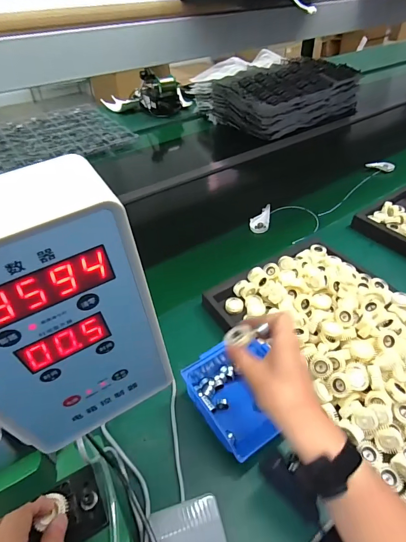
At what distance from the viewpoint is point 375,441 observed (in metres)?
0.428

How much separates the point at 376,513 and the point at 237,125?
1210 mm

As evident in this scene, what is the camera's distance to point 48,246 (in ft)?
0.417

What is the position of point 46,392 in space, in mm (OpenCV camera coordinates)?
(-80, 62, 176)

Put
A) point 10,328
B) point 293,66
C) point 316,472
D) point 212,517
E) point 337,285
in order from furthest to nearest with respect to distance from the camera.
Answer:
point 293,66, point 337,285, point 212,517, point 316,472, point 10,328

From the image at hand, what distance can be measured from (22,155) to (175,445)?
43.05 inches

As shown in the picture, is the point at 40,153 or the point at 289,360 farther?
the point at 40,153

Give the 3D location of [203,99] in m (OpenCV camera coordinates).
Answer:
(0.001, -0.670, 1.327)

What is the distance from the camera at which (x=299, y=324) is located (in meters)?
0.535

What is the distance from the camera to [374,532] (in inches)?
11.57

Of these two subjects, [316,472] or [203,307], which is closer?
[316,472]

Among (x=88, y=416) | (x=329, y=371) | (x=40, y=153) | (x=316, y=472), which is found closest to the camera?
(x=88, y=416)

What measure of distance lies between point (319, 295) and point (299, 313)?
0.058 m

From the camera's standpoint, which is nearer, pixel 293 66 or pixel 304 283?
pixel 304 283

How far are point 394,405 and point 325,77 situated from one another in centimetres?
130.7

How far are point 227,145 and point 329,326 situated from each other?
1075mm

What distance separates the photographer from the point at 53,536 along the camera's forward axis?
318 millimetres

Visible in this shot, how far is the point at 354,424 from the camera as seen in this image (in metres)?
0.435

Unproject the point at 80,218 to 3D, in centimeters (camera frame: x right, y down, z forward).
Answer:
(-4.5, -1.9, 12.7)

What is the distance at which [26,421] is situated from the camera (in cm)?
18.6

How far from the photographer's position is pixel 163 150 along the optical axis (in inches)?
61.37

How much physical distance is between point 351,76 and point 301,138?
0.358 meters

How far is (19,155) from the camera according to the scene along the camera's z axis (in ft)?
3.771
